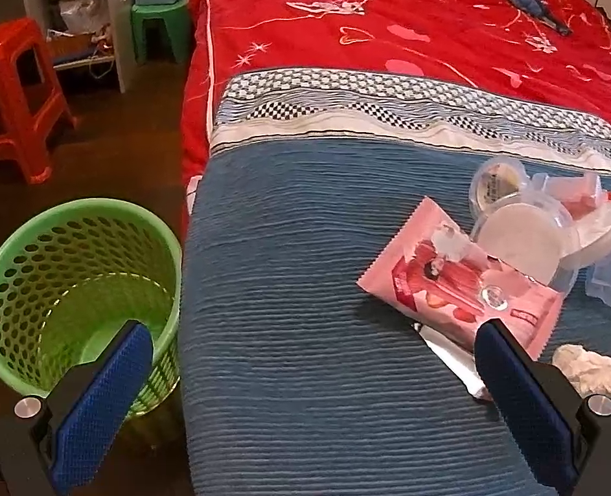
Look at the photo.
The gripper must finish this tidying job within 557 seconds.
Determine the distance from the pink wrapper at (461, 283) to the red stool at (4, 98). ~1209 mm.
What's the range from the camera to the spot at (532, 1)? ~1035 mm.
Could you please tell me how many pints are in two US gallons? 16 US pints
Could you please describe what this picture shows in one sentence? A gripper is held over a bed with a blue ribbed cover and red bedding, where a pink packet and some clear plastic containers lie, with a green basket on the floor beside it.
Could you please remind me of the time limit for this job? The time limit for this job is 557 seconds.
between the red quilt at (409, 30) and point (300, 389) which is further from camera The red quilt at (409, 30).
Which one is closer to the lens, point (122, 302) or the pink wrapper at (461, 283), in this image? The pink wrapper at (461, 283).
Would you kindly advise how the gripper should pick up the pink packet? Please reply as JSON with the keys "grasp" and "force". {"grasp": "pinch it gently across its narrower side", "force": "light"}
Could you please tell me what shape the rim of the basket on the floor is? Round
